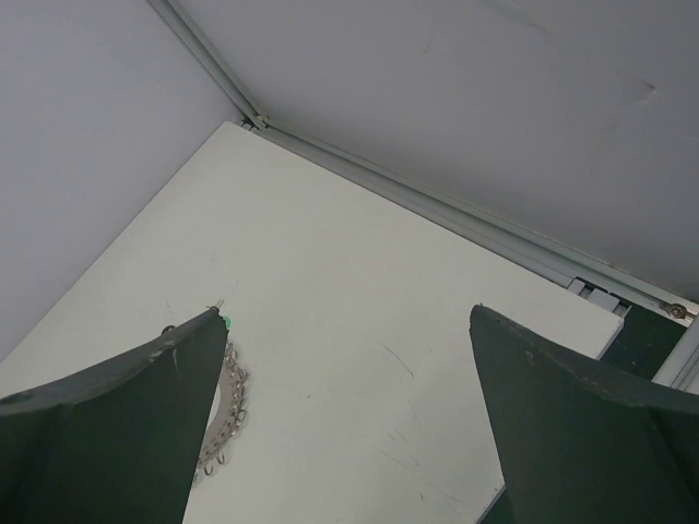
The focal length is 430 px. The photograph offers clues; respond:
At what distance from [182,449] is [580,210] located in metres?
0.354

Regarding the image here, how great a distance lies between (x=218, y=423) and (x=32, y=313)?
0.472 meters

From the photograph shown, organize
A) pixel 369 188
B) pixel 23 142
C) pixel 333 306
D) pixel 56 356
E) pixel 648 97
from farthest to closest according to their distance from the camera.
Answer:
pixel 56 356, pixel 23 142, pixel 369 188, pixel 333 306, pixel 648 97

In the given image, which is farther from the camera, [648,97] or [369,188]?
[369,188]

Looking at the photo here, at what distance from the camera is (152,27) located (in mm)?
628

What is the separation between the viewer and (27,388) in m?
0.629

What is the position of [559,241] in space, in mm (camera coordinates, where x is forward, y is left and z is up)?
(409, -201, 25)

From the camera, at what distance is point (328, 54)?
43.1 cm

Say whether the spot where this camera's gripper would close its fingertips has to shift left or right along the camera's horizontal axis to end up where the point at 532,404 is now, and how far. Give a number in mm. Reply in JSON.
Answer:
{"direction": "right", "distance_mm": 44}

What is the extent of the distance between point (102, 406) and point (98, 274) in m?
0.720

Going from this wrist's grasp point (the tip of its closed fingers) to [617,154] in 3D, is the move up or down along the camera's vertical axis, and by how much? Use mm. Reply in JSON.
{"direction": "up", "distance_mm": 93}

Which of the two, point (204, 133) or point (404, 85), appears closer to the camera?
point (404, 85)

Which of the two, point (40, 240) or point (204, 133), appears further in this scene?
point (204, 133)

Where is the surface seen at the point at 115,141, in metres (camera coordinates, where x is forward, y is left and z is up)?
(0.665, 0.371, 0.199)

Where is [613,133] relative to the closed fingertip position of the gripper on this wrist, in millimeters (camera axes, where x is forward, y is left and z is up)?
(121, -169, 103)

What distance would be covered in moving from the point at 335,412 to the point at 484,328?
0.946 feet

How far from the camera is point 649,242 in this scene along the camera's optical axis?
33.0cm

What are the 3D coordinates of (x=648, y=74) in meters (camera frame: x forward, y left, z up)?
(0.224, -0.158, 0.102)

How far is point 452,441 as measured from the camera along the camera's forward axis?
0.338 metres

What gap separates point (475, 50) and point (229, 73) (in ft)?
1.741

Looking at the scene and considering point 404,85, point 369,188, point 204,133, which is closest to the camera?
point 404,85

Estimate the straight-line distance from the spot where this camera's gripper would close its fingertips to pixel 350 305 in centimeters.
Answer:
29.8

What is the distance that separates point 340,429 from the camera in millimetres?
385

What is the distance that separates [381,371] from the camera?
394 millimetres

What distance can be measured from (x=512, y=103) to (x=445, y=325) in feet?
0.634

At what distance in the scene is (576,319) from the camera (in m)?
0.342

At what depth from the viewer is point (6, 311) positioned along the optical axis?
2.206ft
